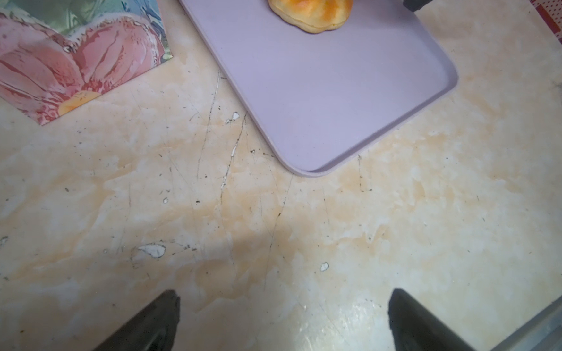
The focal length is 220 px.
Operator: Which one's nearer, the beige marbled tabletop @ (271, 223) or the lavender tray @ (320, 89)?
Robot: The beige marbled tabletop.
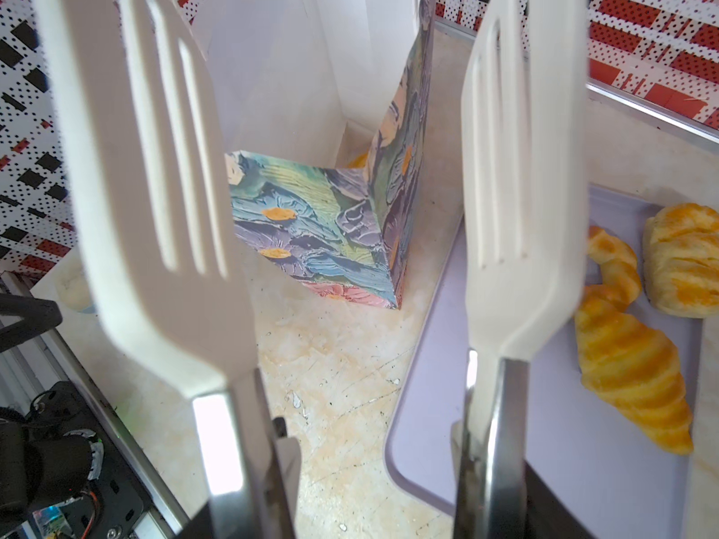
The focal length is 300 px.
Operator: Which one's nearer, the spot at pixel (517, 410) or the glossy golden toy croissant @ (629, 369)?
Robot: The spot at pixel (517, 410).
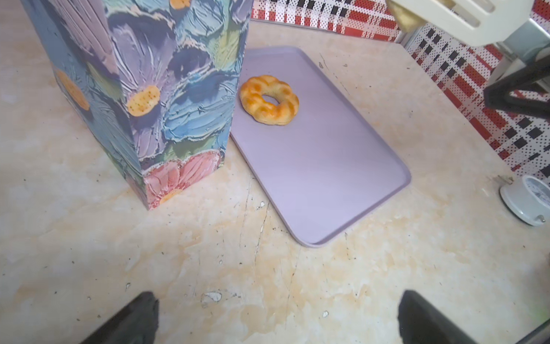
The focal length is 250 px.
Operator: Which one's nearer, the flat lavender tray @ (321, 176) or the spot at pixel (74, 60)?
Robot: The spot at pixel (74, 60).
